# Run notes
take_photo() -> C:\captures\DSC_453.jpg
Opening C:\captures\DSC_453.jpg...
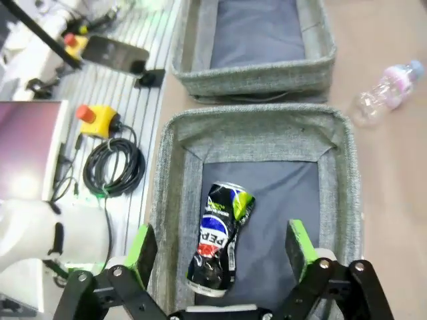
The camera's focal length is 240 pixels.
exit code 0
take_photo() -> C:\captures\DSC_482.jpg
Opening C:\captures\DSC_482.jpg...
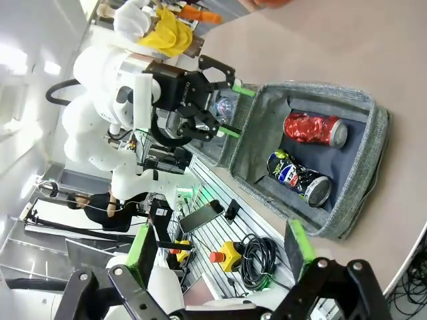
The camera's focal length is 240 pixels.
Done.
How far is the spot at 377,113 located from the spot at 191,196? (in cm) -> Estimated: 97.8 centimeters.
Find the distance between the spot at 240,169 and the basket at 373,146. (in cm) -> That's roughly 30.5 centimeters.
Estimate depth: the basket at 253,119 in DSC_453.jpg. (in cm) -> Approximately 29.4 centimeters.
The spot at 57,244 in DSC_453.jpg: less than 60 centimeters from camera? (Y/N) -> Y
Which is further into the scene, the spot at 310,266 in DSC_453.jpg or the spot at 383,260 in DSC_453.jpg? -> Looks like the spot at 383,260 in DSC_453.jpg.
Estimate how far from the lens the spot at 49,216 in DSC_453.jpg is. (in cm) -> Roughly 34.9 centimeters from the viewpoint.
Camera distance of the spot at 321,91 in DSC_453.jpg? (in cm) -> The spot at 321,91 in DSC_453.jpg sits about 31.3 centimeters away.
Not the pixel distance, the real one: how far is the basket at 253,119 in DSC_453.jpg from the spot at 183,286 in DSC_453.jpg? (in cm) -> Around 23.7 centimeters.
